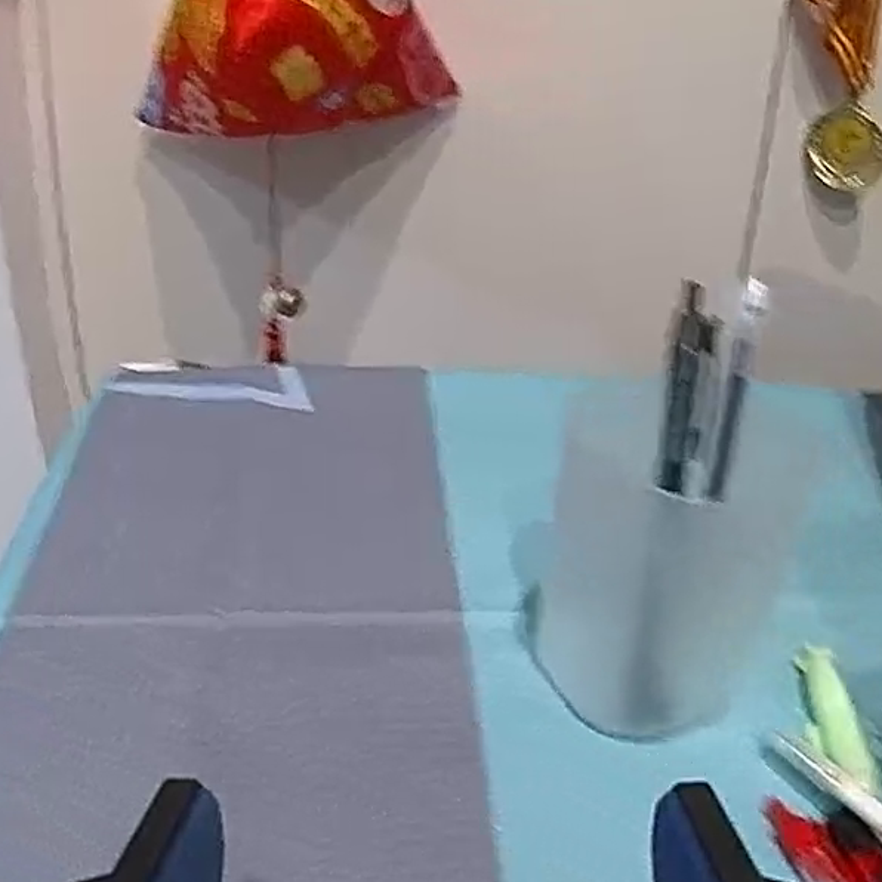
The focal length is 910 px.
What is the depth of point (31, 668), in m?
0.285
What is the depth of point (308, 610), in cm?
31.9
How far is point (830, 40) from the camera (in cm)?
51.1
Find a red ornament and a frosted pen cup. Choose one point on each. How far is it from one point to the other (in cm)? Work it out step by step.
Red ornament: pixel (292, 27), depth ~ 39.9 cm
Frosted pen cup: pixel (662, 588), depth ~ 24.2 cm
Offset across the image ~ 31.3 cm
Depth offset = 39.9 - 24.2 = 15.7 cm
Total distance = sqrt(offset across the image**2 + depth offset**2) = sqrt(31.3**2 + 15.7**2) = 35.0 cm
